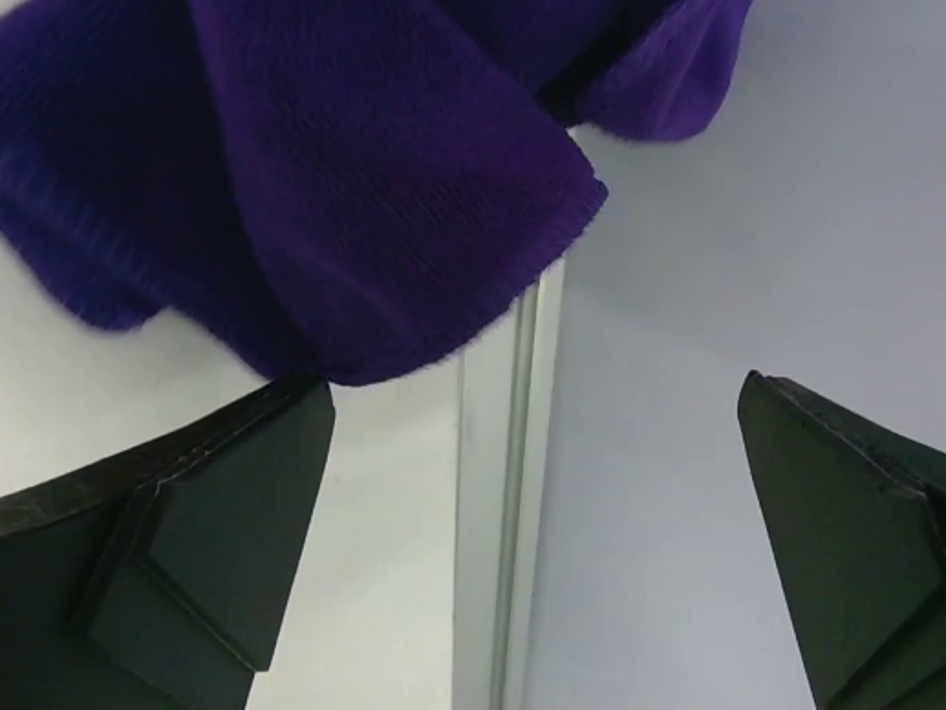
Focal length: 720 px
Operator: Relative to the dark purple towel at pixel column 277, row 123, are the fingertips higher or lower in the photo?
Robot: lower
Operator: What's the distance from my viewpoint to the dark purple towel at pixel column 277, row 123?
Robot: 10.9 cm
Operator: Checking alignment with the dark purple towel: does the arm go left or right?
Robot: left
